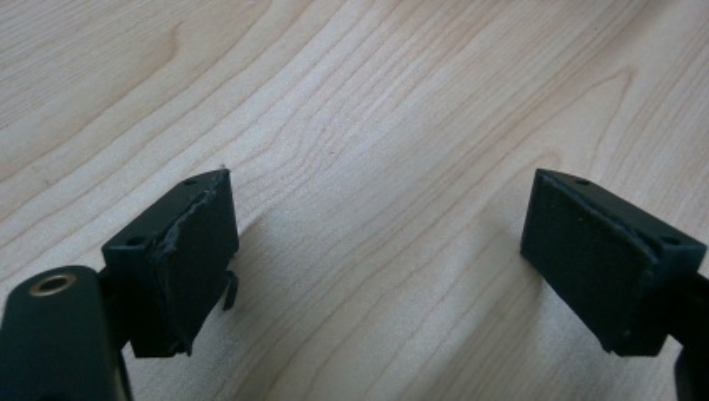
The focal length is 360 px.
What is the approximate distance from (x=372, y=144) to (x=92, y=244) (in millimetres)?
85

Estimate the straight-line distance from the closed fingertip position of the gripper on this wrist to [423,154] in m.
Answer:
0.020

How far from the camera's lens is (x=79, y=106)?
4.73 inches

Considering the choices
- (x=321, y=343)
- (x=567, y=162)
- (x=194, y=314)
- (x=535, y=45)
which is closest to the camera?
(x=194, y=314)

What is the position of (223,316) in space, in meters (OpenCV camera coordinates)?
(-0.034, 0.030, 0.093)

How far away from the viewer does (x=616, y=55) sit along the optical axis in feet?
0.428

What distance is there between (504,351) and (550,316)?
0.016m

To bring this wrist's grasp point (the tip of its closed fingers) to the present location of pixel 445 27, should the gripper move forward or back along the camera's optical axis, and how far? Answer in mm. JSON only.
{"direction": "forward", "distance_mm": 24}

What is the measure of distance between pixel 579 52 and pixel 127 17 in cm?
16.9

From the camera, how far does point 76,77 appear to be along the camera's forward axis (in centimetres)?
12.5

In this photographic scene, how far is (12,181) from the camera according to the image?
10.9cm

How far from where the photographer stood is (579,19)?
13.8cm

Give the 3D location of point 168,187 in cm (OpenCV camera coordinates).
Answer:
(-5.6, -0.4, 10.8)

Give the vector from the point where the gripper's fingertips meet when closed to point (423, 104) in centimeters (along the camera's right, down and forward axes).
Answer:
(1.3, -3.4, 0.9)

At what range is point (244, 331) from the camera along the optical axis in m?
0.091

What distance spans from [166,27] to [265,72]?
45 mm

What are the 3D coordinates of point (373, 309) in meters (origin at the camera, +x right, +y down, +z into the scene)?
(0.005, 0.028, 0.094)

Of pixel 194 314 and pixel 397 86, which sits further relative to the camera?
pixel 397 86

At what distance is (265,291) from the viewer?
0.313ft

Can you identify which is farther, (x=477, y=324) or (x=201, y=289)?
(x=477, y=324)

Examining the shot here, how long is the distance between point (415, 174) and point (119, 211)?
0.287 ft

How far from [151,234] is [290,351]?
47mm

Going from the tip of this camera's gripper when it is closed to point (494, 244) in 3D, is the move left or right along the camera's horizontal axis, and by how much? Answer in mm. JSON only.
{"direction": "right", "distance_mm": 29}

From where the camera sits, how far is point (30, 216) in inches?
4.09

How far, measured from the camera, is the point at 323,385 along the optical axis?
8.6 centimetres

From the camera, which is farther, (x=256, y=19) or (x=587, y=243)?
(x=256, y=19)

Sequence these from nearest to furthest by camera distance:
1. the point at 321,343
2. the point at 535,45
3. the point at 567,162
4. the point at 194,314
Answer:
1. the point at 194,314
2. the point at 321,343
3. the point at 567,162
4. the point at 535,45
